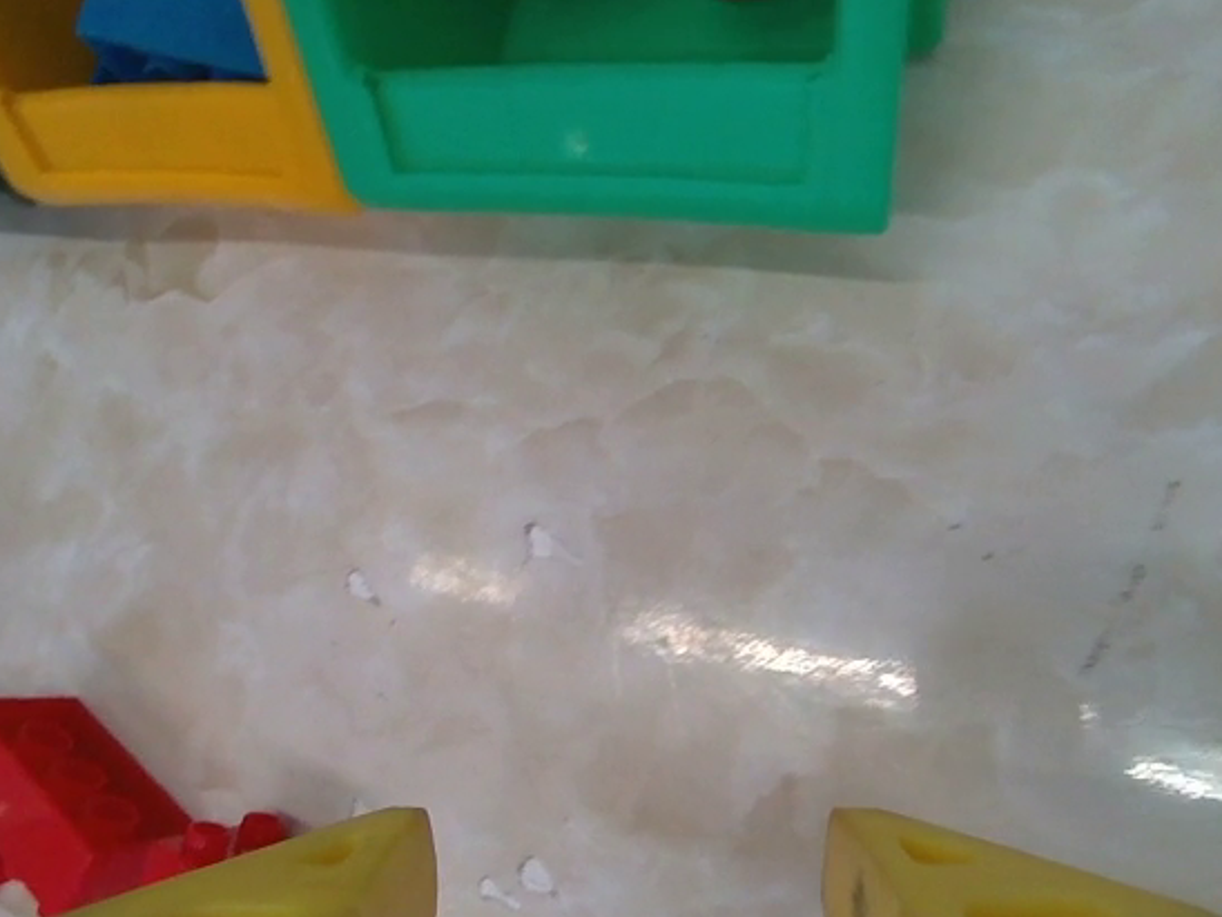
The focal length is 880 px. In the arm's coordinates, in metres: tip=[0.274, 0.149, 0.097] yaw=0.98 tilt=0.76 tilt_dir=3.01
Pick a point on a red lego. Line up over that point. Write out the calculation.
Red lego: pixel (47, 784)
Where the gripper would land: (798, 789)
Error right in the image ≈ -0.174 m
Error up in the image ≈ -0.002 m
Image right, in the arm's axes = (cos(yaw), sin(yaw)) = (cos(0.98), sin(0.98)) = (0.557, 0.830)
Image up, in the arm's axes = (-sin(yaw), cos(yaw)) = (-0.830, 0.557)
Move = error right * image right + error up * image up = -0.174 * (0.557, 0.830) + (-0.002) * (-0.830, 0.557) = (-0.095, -0.146) m
Goal = tip + move = (0.274, 0.149) + (-0.095, -0.146) = (0.179, 0.003) m
Distance to move = sqrt((-0.095)^2 + (-0.146)^2) = 0.174 m
Lined up before the move (within 0.02 m)? 0.174 >= 0.02, so no
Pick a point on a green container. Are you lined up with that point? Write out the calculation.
Green container: pixel (656, 97)
Where the gripper would land: (798, 789)
Error right in the image ≈ -0.011 m
Error up in the image ≈ 0.124 m
Image right, in the arm's axes = (cos(yaw), sin(yaw)) = (cos(0.98), sin(0.98)) = (0.557, 0.830)
Image up, in the arm's axes = (-sin(yaw), cos(yaw)) = (-0.830, 0.557)
Move = error right * image right + error up * image up = -0.011 * (0.557, 0.830) + 0.124 * (-0.830, 0.557) = (-0.109, 0.060) m
Goal = tip + move = (0.274, 0.149) + (-0.109, 0.060) = (0.165, 0.209) m
Distance to move = sqrt((-0.109)^2 + 0.060^2) = 0.124 m
Lined up (within 0.02 m)? 0.124 >= 0.02, so no
